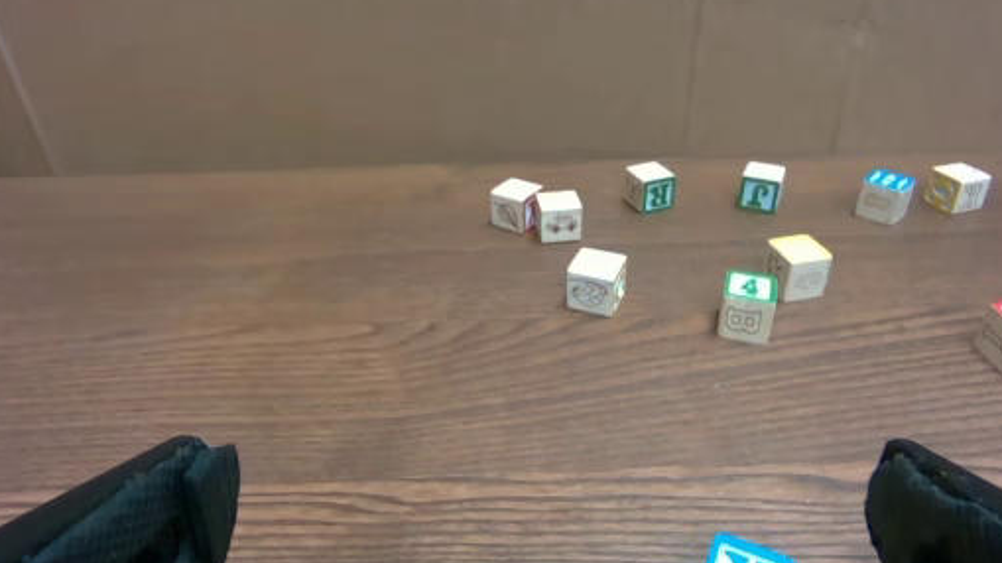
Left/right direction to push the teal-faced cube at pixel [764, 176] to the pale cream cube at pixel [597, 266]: left.
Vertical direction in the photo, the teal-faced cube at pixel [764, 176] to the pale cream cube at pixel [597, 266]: down.
